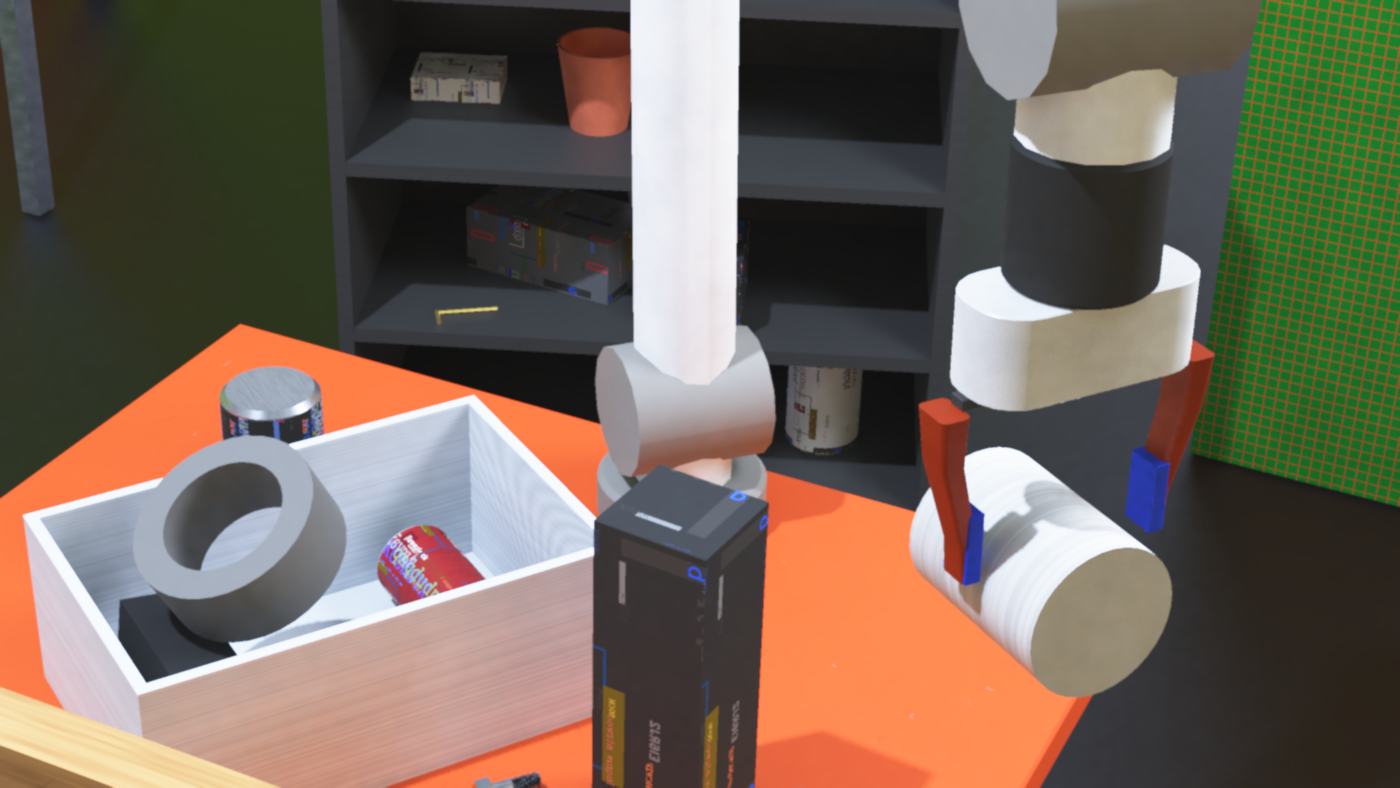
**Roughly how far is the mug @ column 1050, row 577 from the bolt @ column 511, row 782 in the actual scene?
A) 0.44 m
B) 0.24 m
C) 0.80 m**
A

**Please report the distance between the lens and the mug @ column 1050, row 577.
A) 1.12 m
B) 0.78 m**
A

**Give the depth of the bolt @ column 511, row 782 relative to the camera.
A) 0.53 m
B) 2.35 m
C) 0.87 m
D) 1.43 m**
D

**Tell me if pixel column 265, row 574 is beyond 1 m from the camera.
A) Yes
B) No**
A

